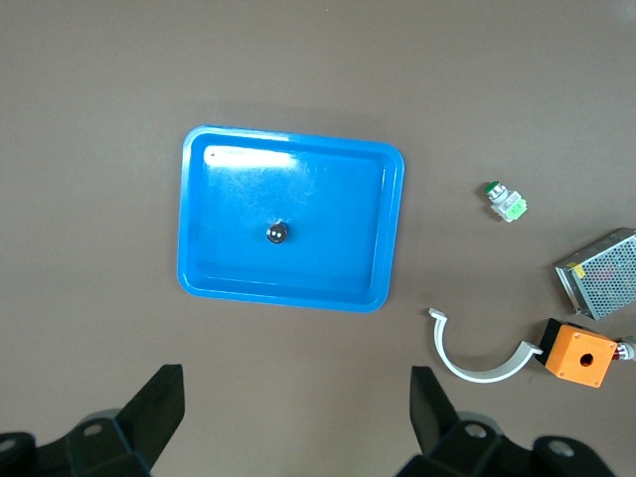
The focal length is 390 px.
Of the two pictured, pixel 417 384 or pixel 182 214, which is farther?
pixel 182 214

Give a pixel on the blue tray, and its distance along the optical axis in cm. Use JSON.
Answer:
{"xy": [390, 229], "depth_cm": 59.3}

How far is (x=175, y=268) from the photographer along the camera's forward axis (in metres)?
0.627

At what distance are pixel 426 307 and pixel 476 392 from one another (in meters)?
0.180

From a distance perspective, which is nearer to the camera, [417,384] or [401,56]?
[417,384]

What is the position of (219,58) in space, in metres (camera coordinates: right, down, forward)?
(-0.154, -0.278, 0.576)

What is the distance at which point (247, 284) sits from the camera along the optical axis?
2.054ft

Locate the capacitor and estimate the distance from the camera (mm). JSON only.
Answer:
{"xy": [276, 235], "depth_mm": 575}

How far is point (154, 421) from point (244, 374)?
562mm

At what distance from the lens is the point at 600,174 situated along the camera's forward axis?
60.7 centimetres

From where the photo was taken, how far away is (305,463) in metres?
0.684

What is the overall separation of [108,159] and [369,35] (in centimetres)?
44.3

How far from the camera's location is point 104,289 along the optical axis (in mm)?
632

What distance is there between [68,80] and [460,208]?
637 millimetres

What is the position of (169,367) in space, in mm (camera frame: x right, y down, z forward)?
(-58, 48, 146)

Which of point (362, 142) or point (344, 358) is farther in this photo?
point (344, 358)

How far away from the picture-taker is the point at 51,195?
607 millimetres

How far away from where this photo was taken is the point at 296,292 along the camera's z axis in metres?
0.621

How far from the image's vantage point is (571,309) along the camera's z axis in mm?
642
